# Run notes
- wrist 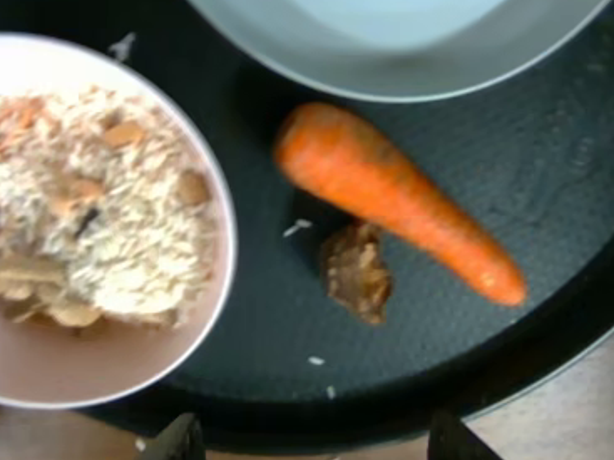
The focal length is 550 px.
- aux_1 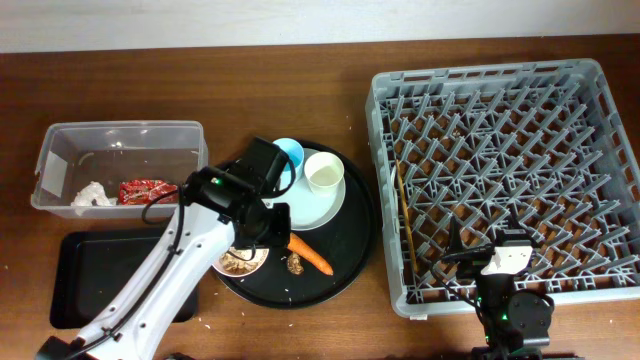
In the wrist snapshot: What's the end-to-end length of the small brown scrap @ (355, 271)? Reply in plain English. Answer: Roughly 3.9 cm at its longest.
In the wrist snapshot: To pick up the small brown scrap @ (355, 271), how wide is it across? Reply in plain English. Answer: Somewhere near 2.5 cm.
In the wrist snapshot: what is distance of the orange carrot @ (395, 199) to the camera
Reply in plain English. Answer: I'd say 19.7 cm.
